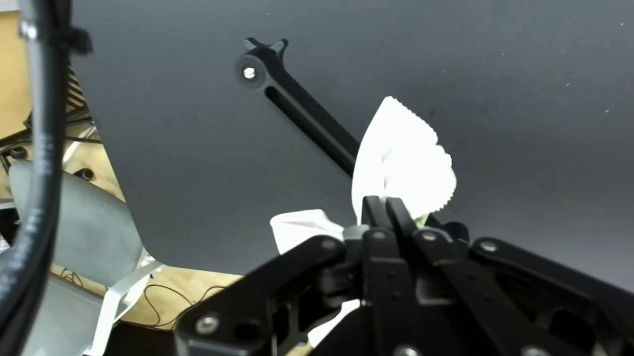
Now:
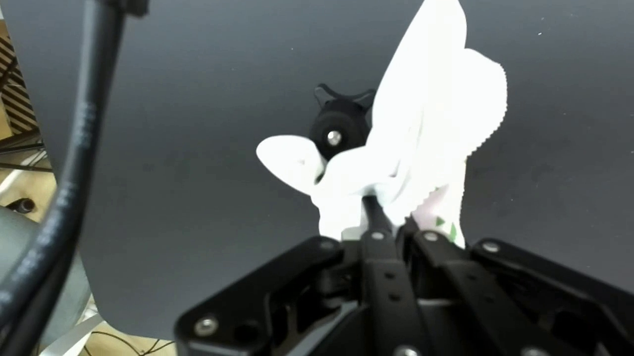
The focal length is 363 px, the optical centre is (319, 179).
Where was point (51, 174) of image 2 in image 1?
[102, 146]
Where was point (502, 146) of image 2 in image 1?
[454, 87]
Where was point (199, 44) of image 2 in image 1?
[197, 16]
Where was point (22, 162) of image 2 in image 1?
[79, 135]
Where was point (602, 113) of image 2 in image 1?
[538, 51]
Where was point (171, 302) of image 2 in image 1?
[198, 237]
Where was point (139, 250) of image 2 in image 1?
[170, 194]
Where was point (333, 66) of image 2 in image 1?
[304, 26]
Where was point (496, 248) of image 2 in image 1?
on the gripper
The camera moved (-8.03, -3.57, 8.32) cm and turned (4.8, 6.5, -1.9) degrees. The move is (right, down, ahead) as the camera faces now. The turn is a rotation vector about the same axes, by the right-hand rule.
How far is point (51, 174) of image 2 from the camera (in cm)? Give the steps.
In image 1: (102, 146)
Lens distortion: small
Without the rotation = (102, 146) rotated by (-4.8, -6.5, 1.9) degrees = (44, 167)
Parallax in x = 44 - 51 = -7 px, too small to triangulate
Estimated depth ≈ 151.1 cm
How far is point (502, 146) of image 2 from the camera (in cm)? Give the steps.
In image 1: (454, 87)
Lens distortion: small
Without the rotation = (454, 87) rotated by (-4.8, -6.5, 1.9) degrees = (409, 125)
Parallax in x = 409 - 502 = -93 px
Pixels from centre = 409 - 319 = 90 px
Depth = (focal length * move right - pixels from centre * move ahead) / parallax = (363 * (-8.03) - 90 * 8.32) / (-93) = (-2914.89 - 748.8) / (-93) = -3663.69 / (-93) = 39.4 cm
